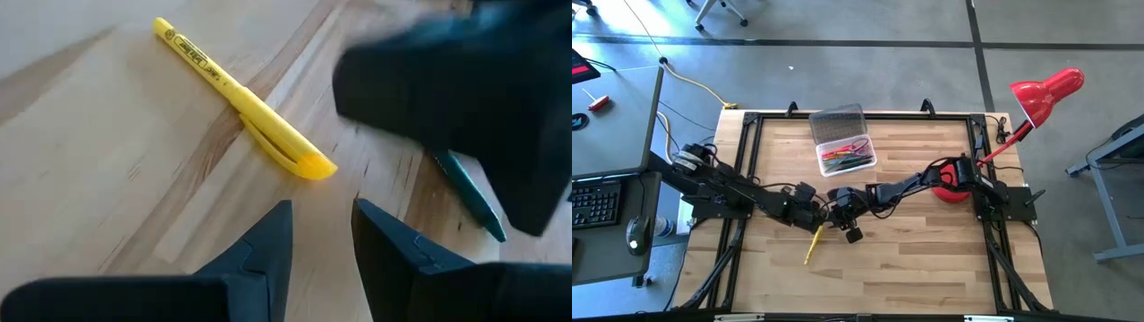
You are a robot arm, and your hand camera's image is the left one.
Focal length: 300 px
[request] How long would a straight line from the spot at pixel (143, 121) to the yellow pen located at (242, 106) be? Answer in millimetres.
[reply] Approximately 48 millimetres
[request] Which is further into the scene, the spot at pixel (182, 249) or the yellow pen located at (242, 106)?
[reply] The yellow pen located at (242, 106)
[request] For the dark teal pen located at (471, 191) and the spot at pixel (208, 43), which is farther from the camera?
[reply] The spot at pixel (208, 43)
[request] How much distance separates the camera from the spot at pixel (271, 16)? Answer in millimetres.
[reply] Approximately 199 millimetres
